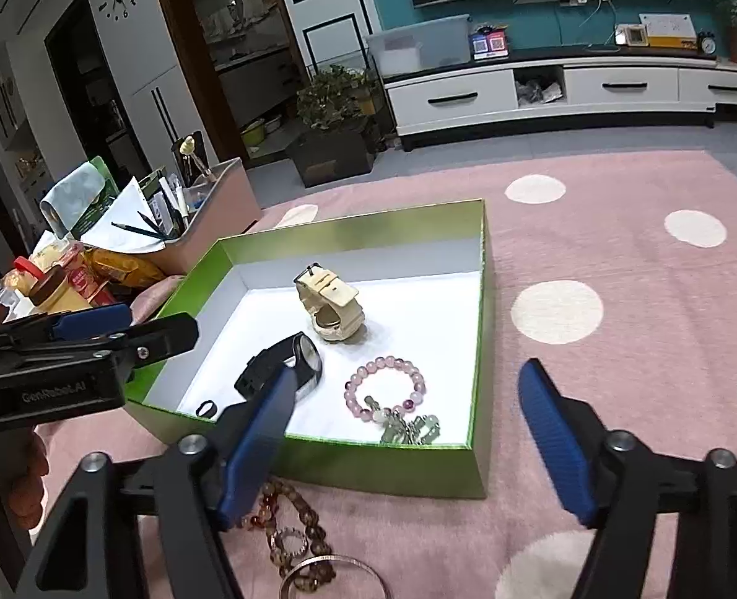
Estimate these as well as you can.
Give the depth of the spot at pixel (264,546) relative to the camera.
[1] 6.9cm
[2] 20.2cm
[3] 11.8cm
2

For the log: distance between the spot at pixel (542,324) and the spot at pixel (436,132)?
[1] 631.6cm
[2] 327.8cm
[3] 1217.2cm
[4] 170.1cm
4

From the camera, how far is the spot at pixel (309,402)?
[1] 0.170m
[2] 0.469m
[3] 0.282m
3

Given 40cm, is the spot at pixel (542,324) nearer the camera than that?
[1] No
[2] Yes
2

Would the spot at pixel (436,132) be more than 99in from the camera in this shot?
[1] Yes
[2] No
2

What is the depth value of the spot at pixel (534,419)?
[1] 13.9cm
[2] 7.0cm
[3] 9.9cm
3

